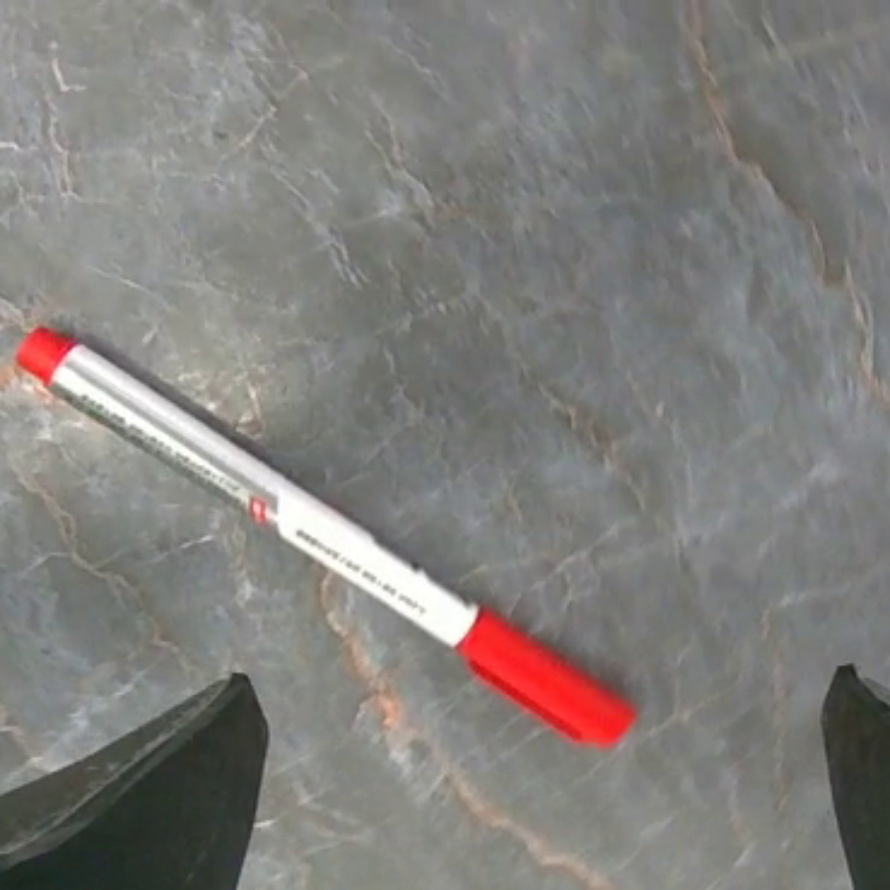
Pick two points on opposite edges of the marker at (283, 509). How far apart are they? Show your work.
Actual size ≈ 14.0 cm
Endpoints: (28, 339), (619, 734)
Size in pixels = √((619 − 28)² + (734 − 339)²) = 711 px
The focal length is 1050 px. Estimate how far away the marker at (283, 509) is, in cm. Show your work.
Depth = focal length × actual size ÷ size in pixels = 1050 × 14.0 ÷ 711 = 20.7 cm
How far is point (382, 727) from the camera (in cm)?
23.2
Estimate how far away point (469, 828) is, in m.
0.243
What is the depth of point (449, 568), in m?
0.222
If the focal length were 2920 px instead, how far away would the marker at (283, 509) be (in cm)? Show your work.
Depth = focal length × actual size ÷ size in pixels = 2920 × 14.0 ÷ 711 = 57.5 cm
